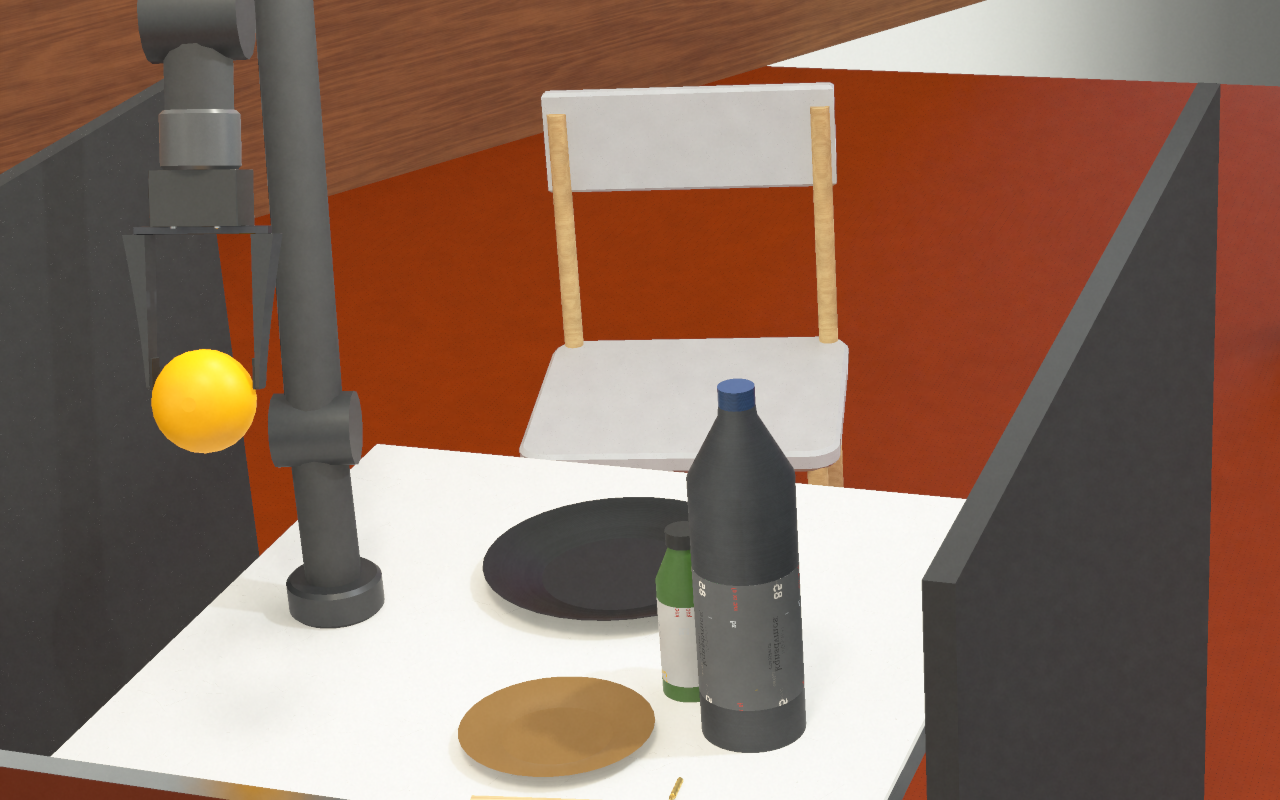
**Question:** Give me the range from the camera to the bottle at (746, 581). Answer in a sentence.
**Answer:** It's about 2.15 meters away.

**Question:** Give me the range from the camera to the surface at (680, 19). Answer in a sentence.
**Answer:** It's about 6.70 meters away.

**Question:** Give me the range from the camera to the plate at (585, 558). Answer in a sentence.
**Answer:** It's about 2.55 meters away.

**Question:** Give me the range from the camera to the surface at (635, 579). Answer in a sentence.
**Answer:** It's about 2.51 meters away.

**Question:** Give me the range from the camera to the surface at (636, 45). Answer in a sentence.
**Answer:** It's about 6.64 meters away.

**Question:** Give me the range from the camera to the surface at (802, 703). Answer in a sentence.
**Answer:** It's about 2.23 meters away.

